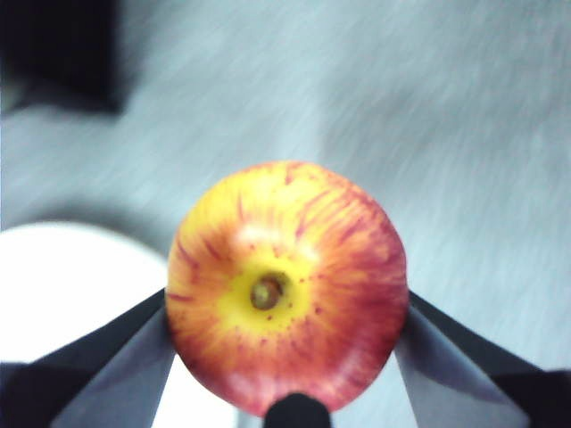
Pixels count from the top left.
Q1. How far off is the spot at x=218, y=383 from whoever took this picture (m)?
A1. 0.097 m

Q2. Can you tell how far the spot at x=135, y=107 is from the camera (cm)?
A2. 24.1 cm

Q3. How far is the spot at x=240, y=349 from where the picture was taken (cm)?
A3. 9.4 cm

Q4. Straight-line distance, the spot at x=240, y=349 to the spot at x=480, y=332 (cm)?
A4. 17.7 cm

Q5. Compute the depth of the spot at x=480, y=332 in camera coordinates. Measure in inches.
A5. 8.8 in

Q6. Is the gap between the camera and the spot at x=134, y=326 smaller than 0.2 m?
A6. yep

